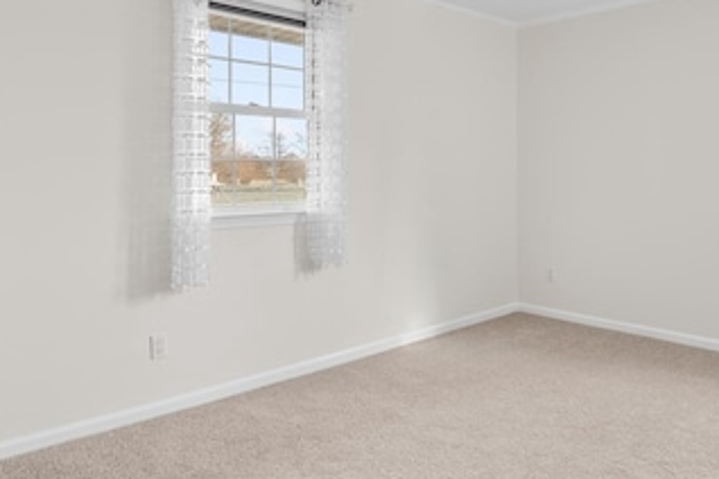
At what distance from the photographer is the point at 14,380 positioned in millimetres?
3180

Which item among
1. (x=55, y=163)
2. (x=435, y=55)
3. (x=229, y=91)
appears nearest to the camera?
(x=55, y=163)

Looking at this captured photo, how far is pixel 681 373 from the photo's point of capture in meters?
3.81

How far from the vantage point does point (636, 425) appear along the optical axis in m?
3.11

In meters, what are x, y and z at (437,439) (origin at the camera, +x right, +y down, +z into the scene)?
(0.37, 0.90, 3.11)

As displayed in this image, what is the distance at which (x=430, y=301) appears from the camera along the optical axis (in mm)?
4858

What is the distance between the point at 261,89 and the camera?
12.8ft

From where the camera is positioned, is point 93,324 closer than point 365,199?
Yes

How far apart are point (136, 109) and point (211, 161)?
487 millimetres

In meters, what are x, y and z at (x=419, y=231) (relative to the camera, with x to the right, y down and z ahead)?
(0.44, -0.07, 4.73)

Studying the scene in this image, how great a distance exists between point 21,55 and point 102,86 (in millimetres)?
348

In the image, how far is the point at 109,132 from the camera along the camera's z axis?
3333mm

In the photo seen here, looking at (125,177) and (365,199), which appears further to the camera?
(365,199)

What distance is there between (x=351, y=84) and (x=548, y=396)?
2.20 metres

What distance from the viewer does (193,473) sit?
9.57ft

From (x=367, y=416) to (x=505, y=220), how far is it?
245 centimetres

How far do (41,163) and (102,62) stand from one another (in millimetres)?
543

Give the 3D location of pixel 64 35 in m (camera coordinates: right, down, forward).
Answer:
(-1.29, -0.93, 3.16)

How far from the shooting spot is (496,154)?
5.21 metres

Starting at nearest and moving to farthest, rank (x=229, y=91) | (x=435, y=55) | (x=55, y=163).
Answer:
(x=55, y=163) → (x=229, y=91) → (x=435, y=55)

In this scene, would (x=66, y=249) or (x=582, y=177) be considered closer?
(x=66, y=249)

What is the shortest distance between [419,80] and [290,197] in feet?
4.22

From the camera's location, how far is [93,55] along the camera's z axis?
10.7 feet
